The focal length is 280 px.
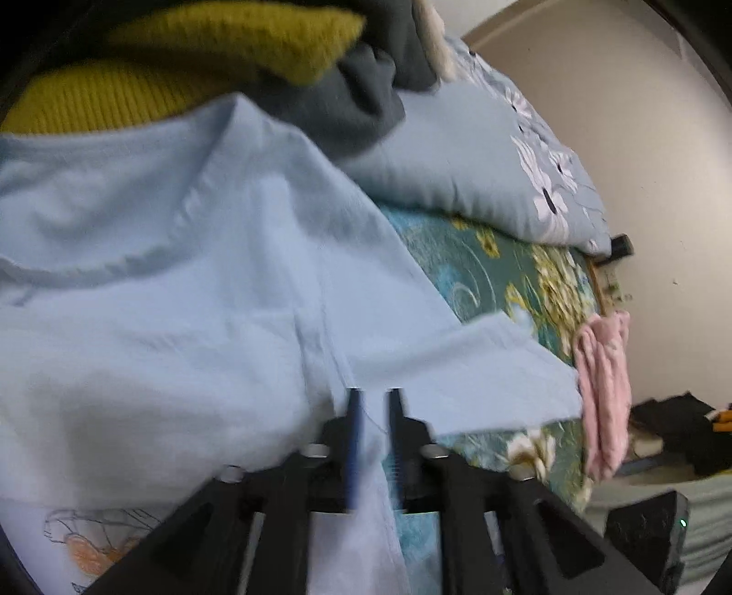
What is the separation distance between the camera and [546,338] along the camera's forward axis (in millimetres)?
335

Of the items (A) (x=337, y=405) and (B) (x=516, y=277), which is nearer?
(A) (x=337, y=405)

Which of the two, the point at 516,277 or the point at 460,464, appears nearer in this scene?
the point at 460,464

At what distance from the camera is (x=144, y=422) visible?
3.43 inches

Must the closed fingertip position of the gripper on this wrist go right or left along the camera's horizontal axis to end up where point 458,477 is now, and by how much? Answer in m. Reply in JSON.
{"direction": "right", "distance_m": 0.025}

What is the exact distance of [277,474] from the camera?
67mm

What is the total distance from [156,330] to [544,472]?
41.0 centimetres

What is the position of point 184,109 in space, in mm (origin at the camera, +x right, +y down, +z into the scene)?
(-83, -95, 80)

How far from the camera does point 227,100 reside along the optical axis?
0.080 m

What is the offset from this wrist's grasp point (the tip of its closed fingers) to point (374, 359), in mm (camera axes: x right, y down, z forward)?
(4, -12, 29)

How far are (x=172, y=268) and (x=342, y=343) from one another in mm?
97

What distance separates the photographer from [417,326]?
0.187 meters

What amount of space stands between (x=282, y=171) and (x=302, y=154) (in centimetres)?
1.3

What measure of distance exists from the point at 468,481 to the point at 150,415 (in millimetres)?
124

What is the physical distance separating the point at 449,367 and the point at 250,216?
16.4 centimetres

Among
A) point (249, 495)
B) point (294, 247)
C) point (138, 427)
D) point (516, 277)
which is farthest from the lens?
point (516, 277)

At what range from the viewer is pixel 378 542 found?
12.9 centimetres

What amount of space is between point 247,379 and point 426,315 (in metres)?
0.127

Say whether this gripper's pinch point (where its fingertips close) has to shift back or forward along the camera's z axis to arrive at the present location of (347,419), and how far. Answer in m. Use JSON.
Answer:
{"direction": "back", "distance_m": 0.033}

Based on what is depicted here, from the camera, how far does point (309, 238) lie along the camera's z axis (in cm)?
15.1

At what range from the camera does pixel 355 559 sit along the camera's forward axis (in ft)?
0.401

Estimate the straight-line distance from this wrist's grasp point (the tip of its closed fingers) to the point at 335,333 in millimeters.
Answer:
37

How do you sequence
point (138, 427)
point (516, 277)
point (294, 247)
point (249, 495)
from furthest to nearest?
point (516, 277) > point (294, 247) > point (138, 427) > point (249, 495)

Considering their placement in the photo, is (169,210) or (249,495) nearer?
(249,495)

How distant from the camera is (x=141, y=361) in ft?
0.303

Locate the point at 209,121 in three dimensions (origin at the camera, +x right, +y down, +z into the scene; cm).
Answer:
(-6.9, -8.6, 8.5)

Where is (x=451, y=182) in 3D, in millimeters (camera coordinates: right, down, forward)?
(79, -128, 234)
